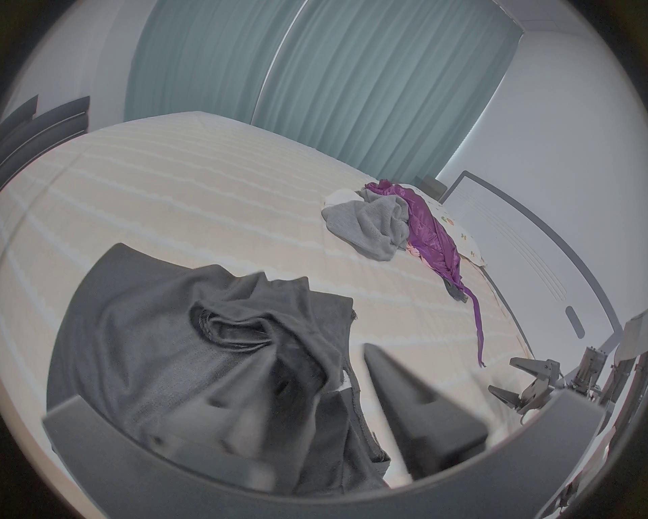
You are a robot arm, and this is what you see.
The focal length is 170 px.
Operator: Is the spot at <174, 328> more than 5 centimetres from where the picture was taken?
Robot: yes
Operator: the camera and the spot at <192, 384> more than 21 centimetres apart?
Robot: no
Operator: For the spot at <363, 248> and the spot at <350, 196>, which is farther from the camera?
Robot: The farther one is the spot at <350, 196>.
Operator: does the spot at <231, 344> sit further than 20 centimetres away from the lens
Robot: no
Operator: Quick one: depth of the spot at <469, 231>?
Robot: The depth is 93.6 centimetres.
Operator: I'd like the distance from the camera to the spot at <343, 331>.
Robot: It's roughly 19.0 centimetres from the lens.
